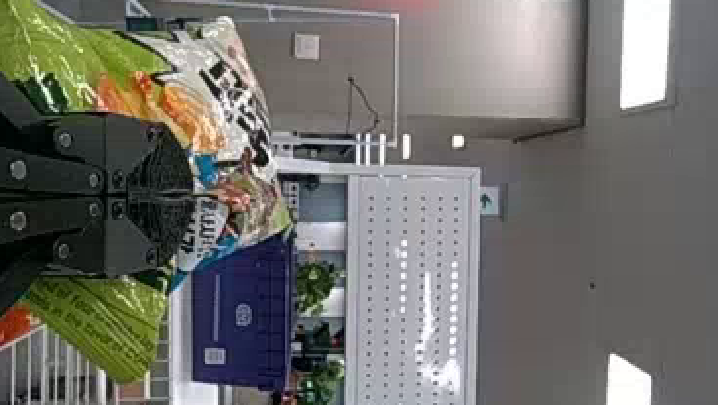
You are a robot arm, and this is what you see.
the spot at (272, 52) depth estimate ... 2.19 m
the spot at (376, 75) depth estimate ... 2.26 m
the spot at (642, 203) depth estimate ... 1.96 m
the spot at (315, 116) depth estimate ... 2.33 m
the spot at (667, 250) depth estimate ... 1.82 m
